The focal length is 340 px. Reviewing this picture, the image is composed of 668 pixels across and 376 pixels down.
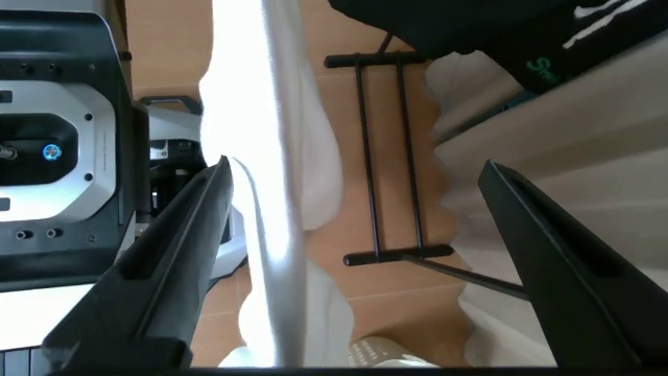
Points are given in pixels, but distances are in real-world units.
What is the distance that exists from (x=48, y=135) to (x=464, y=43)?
606mm

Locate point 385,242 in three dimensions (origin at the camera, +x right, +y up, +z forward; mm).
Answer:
(200, -196, 1218)

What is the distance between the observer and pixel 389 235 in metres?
1.221

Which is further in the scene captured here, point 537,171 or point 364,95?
point 364,95

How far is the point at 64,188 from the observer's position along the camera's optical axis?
0.321m

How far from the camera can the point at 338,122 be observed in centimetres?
123.6

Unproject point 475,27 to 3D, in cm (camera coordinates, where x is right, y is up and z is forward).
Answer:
(23.4, 25.9, 53.4)

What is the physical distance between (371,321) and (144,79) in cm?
113.3

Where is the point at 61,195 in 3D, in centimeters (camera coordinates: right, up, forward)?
(-26.0, -0.7, 32.1)

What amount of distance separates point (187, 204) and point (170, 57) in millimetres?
1225

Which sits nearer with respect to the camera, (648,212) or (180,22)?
(648,212)

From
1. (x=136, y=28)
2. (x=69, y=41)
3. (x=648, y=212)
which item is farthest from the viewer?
(x=136, y=28)

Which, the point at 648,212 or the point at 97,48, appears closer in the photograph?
the point at 97,48

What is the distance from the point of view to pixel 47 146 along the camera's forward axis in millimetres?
329

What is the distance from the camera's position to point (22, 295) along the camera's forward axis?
289 millimetres

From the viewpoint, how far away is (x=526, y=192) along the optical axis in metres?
0.113

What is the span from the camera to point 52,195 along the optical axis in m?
0.319

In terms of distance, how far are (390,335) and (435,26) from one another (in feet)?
3.326

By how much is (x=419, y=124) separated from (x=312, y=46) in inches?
19.51

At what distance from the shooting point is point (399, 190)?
123.6 centimetres

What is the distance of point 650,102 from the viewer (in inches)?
20.65

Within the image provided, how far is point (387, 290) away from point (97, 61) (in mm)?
1088

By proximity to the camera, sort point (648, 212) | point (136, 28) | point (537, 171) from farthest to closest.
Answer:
point (136, 28) > point (537, 171) > point (648, 212)
